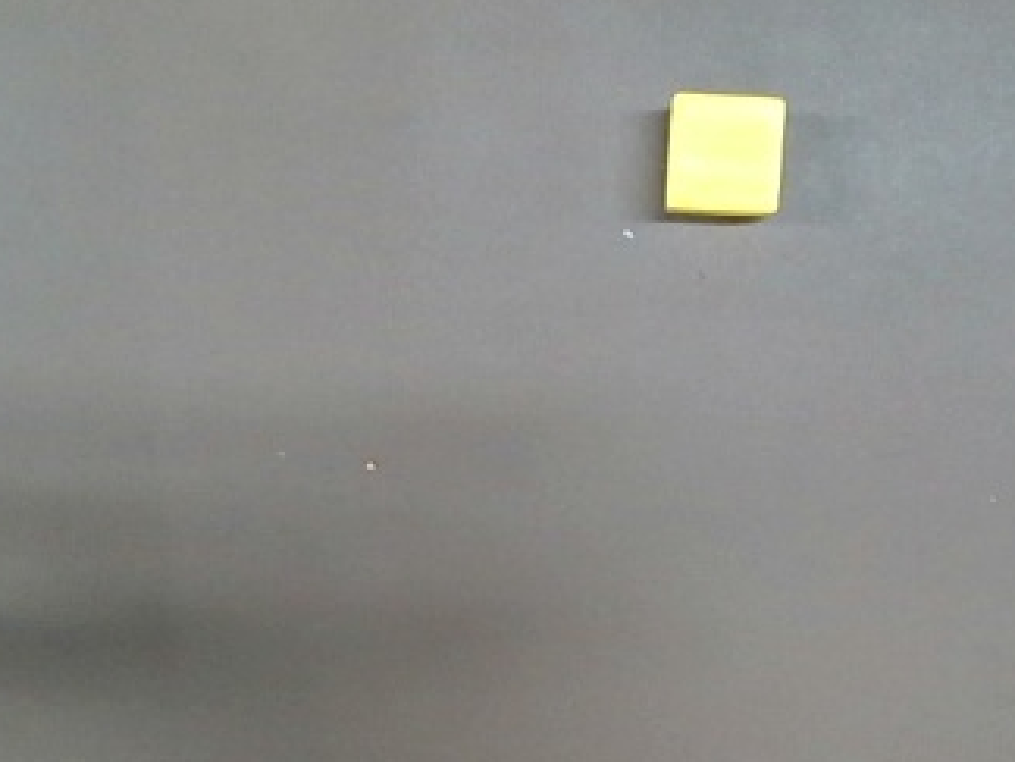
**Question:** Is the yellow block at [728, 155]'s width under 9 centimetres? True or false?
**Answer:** true

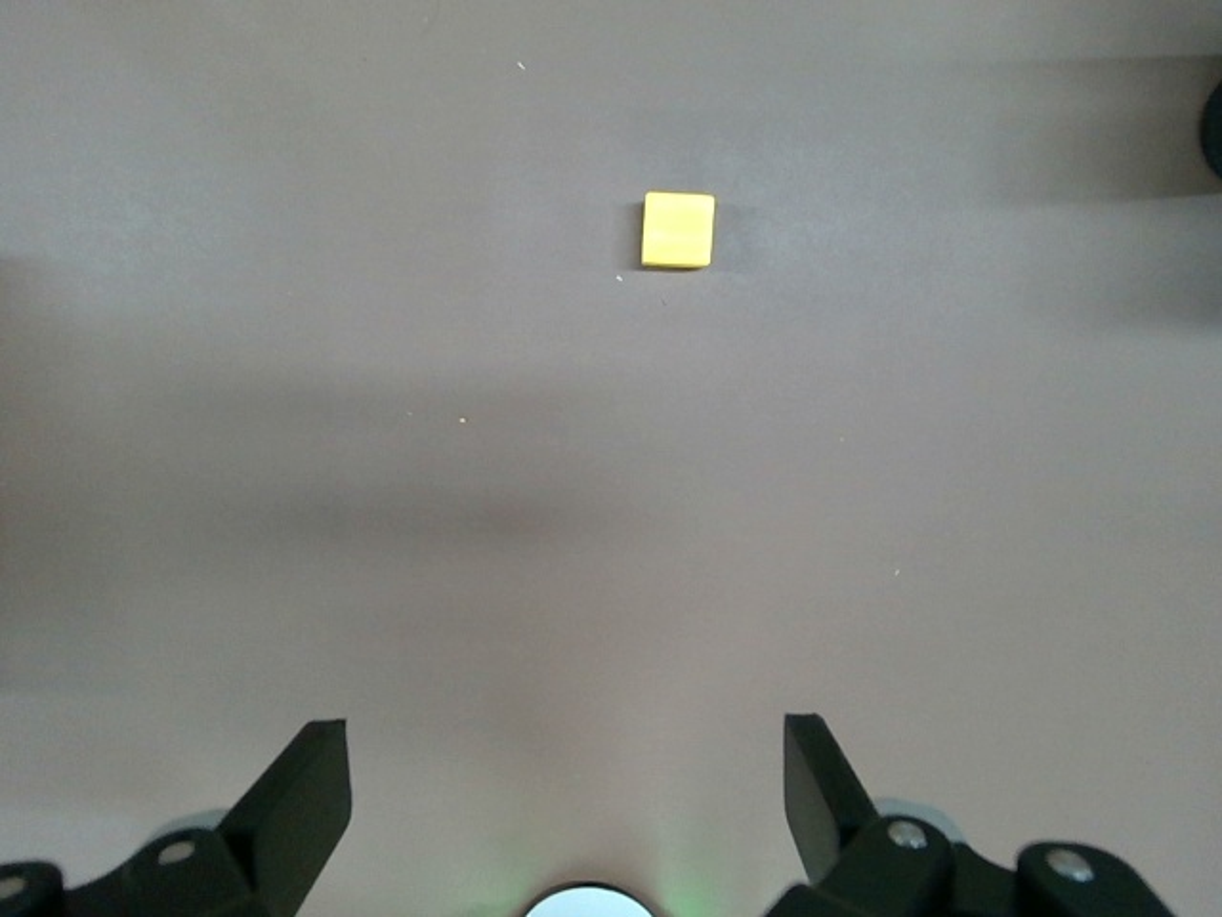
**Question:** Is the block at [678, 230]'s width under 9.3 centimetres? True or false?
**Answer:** true

